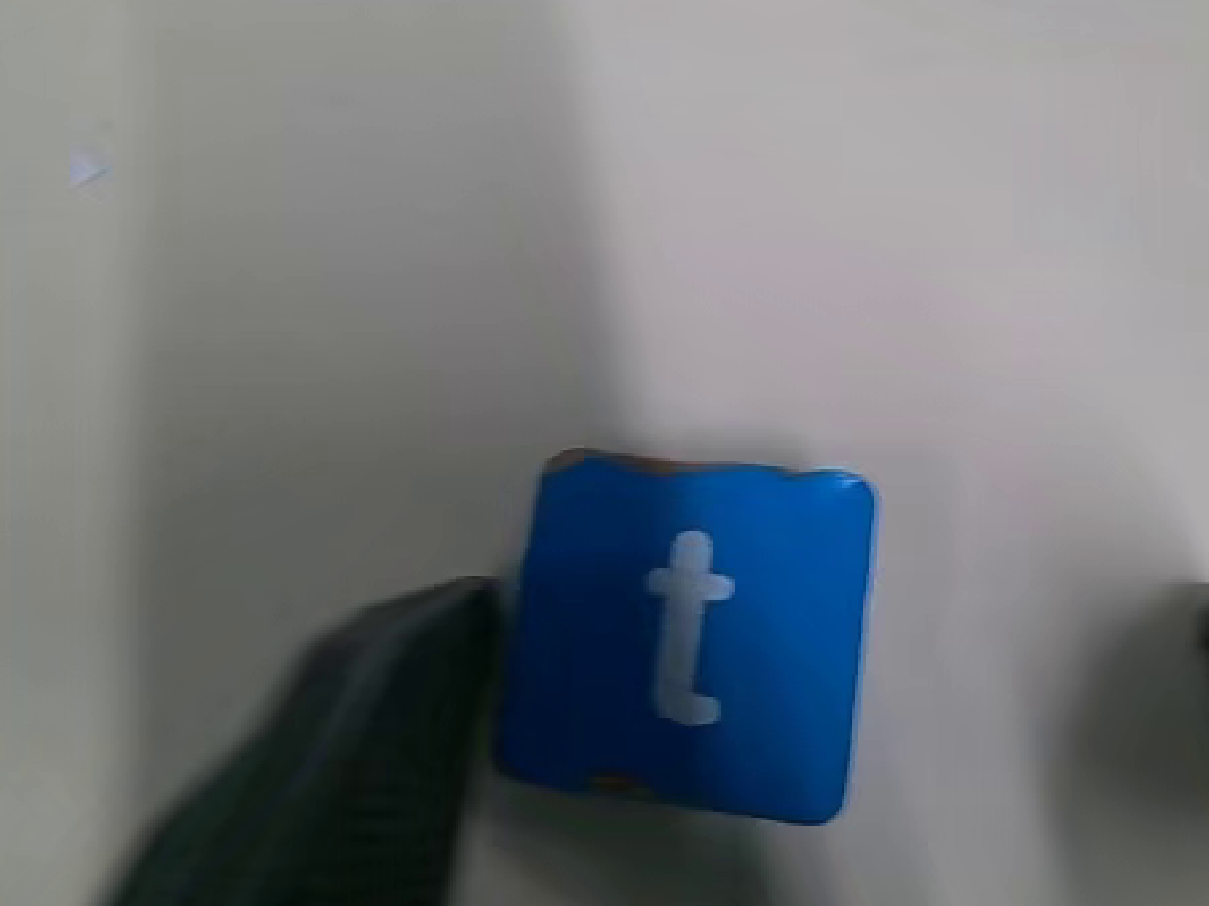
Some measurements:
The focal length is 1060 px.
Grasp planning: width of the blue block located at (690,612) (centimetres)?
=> About 3 centimetres, judging by the image.
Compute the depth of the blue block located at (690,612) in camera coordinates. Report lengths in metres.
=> The depth is 0.09 metres.
